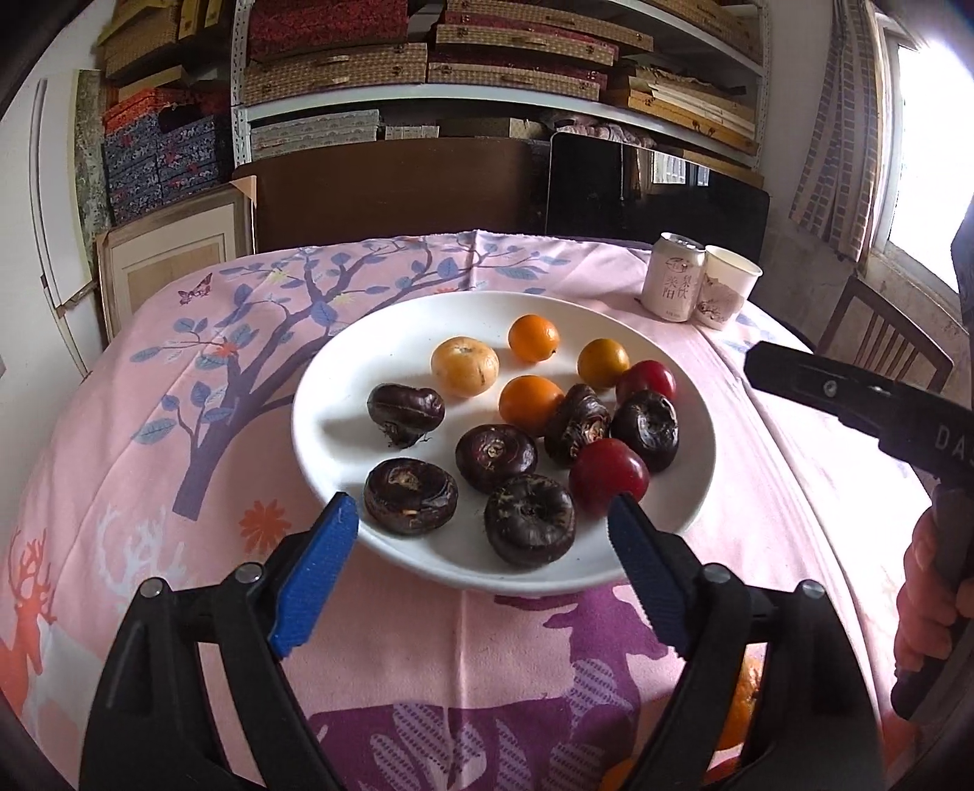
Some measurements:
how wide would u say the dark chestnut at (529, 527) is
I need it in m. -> I'd put it at 0.040 metres.
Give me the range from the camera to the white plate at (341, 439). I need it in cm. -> The camera is 20.4 centimetres from the white plate at (341, 439).
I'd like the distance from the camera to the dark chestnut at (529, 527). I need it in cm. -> The dark chestnut at (529, 527) sits about 14.9 centimetres away.
